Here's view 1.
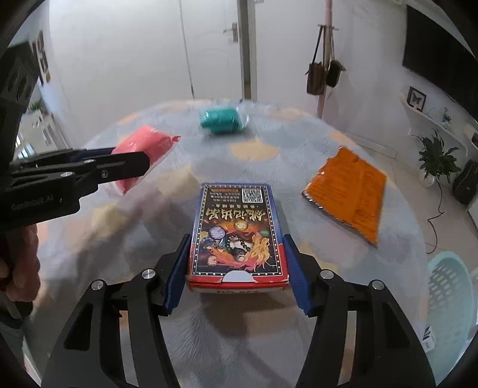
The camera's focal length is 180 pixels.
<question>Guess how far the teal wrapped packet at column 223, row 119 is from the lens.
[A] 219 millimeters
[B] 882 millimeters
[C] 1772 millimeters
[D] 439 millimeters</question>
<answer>A</answer>
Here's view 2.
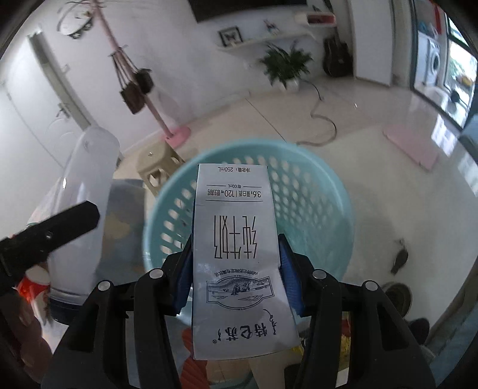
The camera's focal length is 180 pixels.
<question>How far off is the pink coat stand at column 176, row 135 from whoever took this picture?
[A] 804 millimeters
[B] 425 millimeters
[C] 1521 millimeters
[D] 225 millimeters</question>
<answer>C</answer>
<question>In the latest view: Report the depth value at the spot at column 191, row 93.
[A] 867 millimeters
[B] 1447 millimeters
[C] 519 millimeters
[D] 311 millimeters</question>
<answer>B</answer>
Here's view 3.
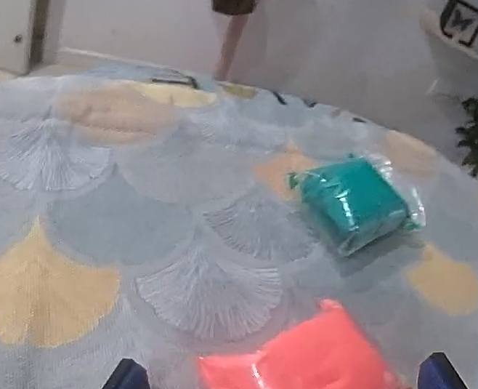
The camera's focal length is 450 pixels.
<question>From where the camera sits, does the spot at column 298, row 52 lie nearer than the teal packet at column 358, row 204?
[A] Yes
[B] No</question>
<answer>B</answer>
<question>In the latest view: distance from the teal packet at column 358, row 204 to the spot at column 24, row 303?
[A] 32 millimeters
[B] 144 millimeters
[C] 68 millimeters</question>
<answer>B</answer>
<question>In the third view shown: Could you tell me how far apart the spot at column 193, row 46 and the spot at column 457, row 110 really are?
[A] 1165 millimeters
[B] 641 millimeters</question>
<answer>A</answer>
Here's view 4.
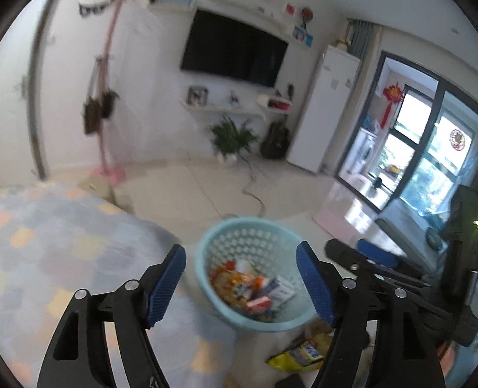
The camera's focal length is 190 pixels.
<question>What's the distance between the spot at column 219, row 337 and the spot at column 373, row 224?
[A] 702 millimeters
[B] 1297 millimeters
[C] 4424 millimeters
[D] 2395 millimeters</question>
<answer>B</answer>
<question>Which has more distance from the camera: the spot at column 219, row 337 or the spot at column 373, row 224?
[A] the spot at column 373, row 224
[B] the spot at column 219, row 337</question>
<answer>A</answer>
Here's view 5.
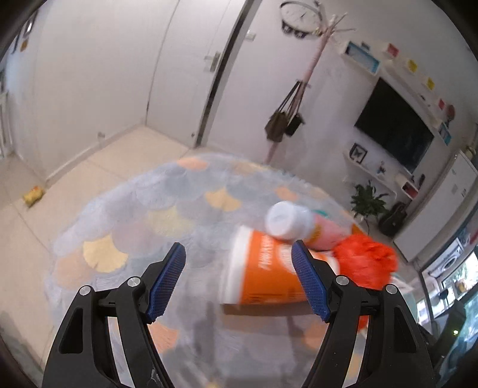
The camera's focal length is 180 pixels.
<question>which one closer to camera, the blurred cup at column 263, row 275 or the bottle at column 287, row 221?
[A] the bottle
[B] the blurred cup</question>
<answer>B</answer>
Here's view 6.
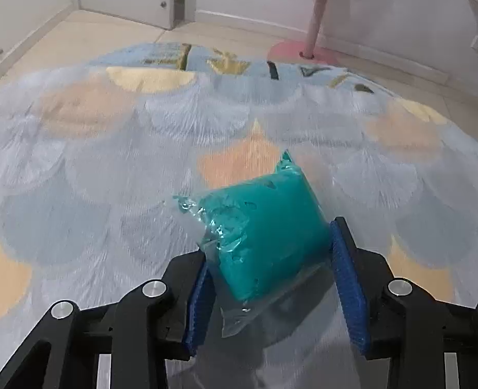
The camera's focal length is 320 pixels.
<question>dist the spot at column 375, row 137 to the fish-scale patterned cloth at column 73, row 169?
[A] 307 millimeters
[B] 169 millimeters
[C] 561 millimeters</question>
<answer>B</answer>
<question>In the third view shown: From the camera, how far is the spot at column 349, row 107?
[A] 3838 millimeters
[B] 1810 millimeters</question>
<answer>B</answer>
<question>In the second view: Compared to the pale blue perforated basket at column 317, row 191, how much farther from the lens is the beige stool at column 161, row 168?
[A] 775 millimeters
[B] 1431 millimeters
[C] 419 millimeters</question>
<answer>A</answer>
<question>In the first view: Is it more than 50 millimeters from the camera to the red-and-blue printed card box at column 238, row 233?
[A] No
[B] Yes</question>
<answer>B</answer>
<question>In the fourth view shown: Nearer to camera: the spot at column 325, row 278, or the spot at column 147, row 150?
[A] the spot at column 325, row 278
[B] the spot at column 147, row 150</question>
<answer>A</answer>
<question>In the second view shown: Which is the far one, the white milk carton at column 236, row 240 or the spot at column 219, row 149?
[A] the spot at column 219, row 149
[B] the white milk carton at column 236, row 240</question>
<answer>A</answer>
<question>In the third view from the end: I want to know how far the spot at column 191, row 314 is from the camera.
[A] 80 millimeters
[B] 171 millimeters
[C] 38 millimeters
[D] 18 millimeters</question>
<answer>B</answer>
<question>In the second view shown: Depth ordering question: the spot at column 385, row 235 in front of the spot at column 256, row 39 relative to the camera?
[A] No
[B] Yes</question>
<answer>B</answer>
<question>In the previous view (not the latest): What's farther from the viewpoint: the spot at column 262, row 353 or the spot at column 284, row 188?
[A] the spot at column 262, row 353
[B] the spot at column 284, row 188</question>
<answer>B</answer>
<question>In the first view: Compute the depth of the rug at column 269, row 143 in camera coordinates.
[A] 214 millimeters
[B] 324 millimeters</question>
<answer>A</answer>
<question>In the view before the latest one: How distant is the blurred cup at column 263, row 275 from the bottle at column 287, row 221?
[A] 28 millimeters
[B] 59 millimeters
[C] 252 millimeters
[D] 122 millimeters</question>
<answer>B</answer>
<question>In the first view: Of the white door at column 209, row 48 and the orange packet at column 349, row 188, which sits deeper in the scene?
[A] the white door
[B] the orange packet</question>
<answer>A</answer>
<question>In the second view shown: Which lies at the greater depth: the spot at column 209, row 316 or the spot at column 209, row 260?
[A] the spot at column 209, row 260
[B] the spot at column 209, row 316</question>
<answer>A</answer>
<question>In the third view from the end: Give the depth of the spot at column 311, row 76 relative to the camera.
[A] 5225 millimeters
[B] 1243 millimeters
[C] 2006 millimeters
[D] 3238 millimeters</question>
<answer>C</answer>
